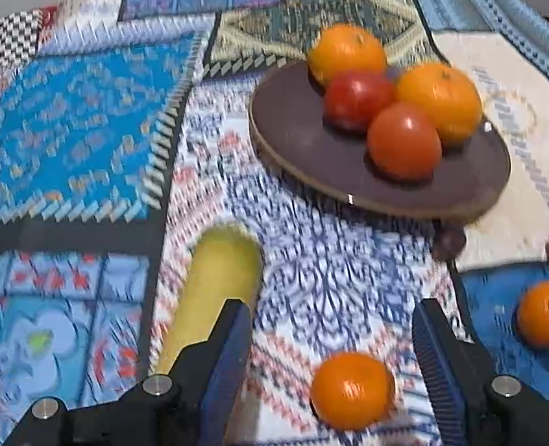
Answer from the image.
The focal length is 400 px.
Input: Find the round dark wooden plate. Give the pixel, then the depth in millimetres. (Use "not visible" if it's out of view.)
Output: (307, 152), 256 mm
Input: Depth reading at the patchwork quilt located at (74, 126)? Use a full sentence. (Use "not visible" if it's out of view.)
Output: The picture puts the patchwork quilt located at (74, 126) at a depth of 286 mm.
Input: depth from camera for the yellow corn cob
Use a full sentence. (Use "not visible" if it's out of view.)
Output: The camera is separated from the yellow corn cob by 175 mm.
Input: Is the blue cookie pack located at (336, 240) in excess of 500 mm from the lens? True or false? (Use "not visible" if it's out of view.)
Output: not visible
